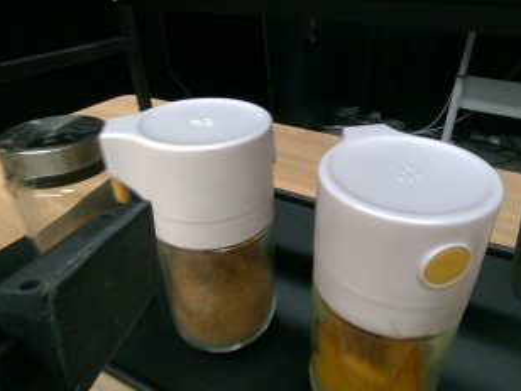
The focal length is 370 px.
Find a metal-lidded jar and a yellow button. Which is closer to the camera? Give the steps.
Metal-lidded jar: at (48, 148), depth ≈ 18.2 cm
Yellow button: at (447, 268), depth ≈ 10.6 cm
Compare the depths: 10.6 < 18.2
Closer to the camera: yellow button
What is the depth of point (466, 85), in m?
1.804
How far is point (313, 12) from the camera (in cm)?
21.1
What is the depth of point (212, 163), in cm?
13.5
